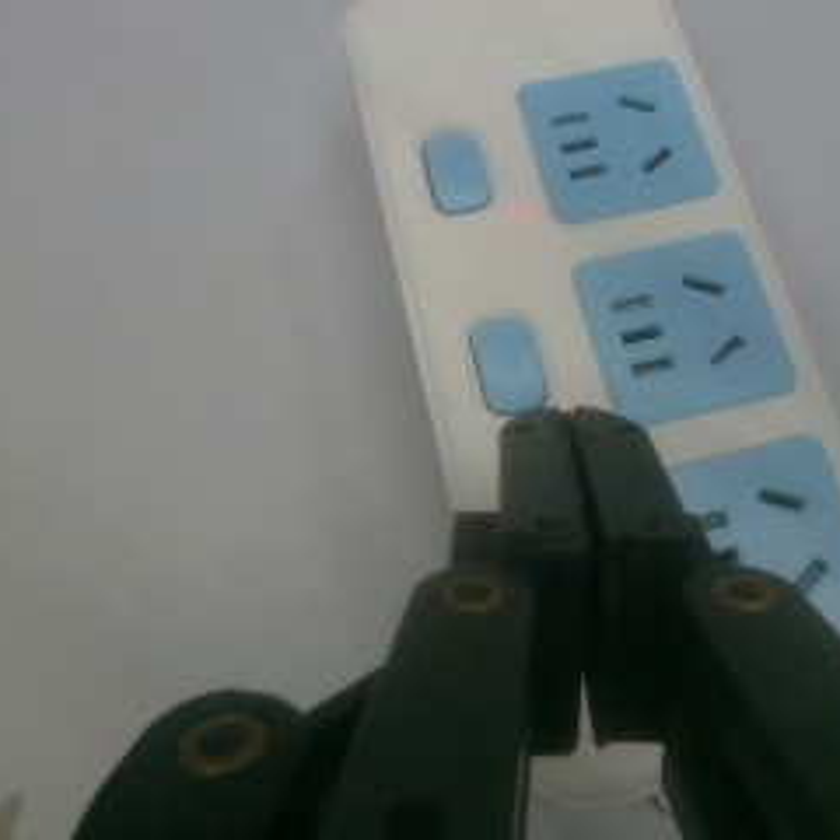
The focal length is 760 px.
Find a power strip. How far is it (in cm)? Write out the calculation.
Position in the image: (596, 292)
Edges: (435, 426), (784, 291)
Size in the image = √((784 - 435)² + (426 - 291)²) = 374 px
Actual size ≈ 7.1 cm
Depth = focal length × actual size / size in the image = 760 × 7.1 / 374 = 14.4 cm
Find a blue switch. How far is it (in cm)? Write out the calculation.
Position in the image: (502, 341)
Edges: (481, 373), (539, 359)
Size in the image = √((539 - 481)² + (373 - 359)²) = 60 px
Actual size ≈ 1.1 cm
Depth = focal length × actual size / size in the image = 760 × 1.1 / 60 = 13.9 cm
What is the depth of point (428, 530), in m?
0.16
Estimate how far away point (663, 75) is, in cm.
15.7
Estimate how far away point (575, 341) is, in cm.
13.9
